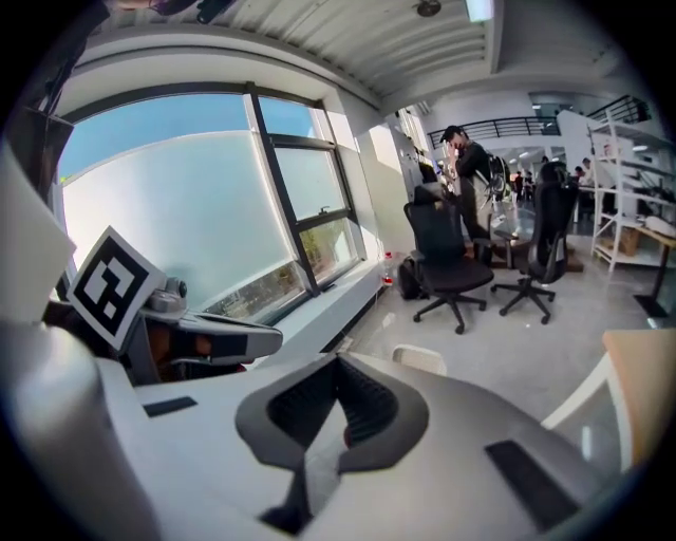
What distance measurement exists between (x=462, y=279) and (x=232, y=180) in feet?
5.85

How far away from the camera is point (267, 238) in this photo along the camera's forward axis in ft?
3.94

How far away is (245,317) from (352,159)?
73.18 inches

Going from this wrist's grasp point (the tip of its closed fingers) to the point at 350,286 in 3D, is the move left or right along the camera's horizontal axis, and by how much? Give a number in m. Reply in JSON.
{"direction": "right", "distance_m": 0.092}

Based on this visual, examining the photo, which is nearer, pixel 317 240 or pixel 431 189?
pixel 431 189

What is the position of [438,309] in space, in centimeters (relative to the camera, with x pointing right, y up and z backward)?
(91.6, -34.1, -133.8)

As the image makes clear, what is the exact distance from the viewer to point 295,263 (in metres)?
1.39

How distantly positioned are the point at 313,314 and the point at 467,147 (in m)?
1.98

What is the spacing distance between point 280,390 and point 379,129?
6.159 ft

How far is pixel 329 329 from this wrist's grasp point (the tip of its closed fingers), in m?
1.22

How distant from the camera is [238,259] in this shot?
1049 mm

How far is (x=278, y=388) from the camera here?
64mm

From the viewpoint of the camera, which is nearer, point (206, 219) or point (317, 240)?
point (206, 219)

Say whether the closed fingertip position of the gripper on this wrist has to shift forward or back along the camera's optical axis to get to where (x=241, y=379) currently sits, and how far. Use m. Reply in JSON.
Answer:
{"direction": "back", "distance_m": 0.041}

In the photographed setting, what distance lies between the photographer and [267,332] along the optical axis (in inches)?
5.81

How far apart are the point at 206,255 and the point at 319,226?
3.538 feet

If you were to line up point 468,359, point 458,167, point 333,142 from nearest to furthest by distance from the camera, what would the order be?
1. point 468,359
2. point 458,167
3. point 333,142

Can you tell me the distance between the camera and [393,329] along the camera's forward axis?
130.7 cm

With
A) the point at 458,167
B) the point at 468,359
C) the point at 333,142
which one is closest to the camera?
the point at 468,359

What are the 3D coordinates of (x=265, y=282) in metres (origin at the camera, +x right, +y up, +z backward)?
(-0.618, -0.082, -1.236)

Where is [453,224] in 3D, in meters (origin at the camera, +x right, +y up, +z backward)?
(0.966, 0.413, -1.171)

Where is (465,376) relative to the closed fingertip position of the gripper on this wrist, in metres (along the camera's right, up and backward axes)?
(0.764, -0.581, -0.614)

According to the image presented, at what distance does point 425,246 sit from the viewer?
1.29 m

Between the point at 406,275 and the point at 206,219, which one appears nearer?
the point at 206,219

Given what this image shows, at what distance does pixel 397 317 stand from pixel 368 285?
1.433ft

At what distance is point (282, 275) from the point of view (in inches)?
52.92

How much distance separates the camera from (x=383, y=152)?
1306 millimetres
